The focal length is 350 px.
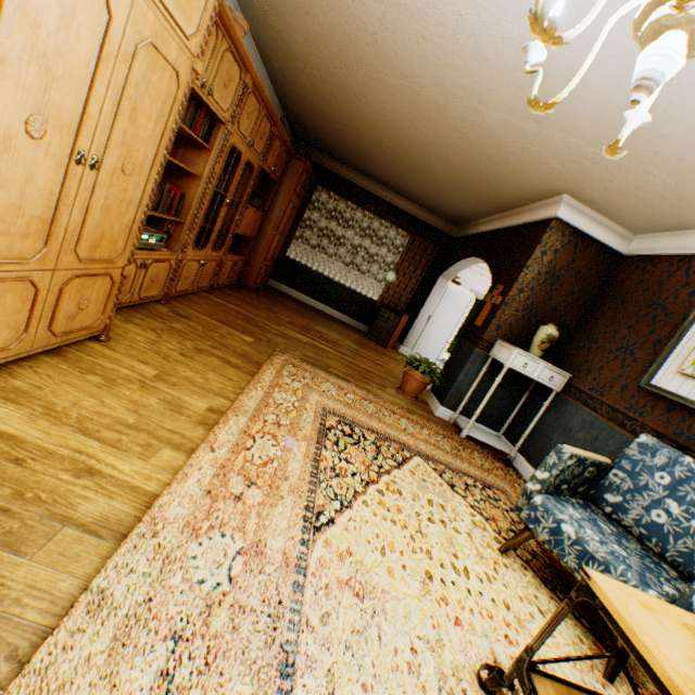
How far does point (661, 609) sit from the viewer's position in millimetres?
1273

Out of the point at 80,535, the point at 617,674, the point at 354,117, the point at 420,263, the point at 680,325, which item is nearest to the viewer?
the point at 80,535

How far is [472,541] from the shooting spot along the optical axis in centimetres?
243

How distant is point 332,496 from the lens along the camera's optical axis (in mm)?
2152

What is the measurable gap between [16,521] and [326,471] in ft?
5.09

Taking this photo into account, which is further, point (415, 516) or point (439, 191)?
point (439, 191)

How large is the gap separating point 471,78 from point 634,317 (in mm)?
3035

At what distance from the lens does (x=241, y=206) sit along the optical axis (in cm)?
494

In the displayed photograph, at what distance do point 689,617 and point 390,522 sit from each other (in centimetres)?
135

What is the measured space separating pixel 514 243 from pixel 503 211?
90 centimetres

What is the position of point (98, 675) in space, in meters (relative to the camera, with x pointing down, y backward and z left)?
(0.91, -0.96, 0.69)

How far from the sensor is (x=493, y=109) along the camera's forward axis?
3262 millimetres

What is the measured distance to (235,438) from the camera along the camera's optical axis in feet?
7.37

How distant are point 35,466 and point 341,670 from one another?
1.48 m

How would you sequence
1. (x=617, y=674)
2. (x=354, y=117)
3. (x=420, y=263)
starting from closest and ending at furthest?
1. (x=617, y=674)
2. (x=354, y=117)
3. (x=420, y=263)

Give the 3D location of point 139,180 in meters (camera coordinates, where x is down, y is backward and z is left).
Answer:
(-1.06, -2.21, 1.32)

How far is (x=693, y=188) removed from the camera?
2.96m

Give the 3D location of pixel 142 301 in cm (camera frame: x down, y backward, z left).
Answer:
(-47, -351, 207)

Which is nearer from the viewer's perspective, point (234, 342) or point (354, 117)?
point (234, 342)

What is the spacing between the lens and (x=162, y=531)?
56.5 inches

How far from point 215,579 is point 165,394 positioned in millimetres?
1385

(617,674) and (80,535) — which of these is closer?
(80,535)

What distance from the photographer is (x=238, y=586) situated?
54.2 inches
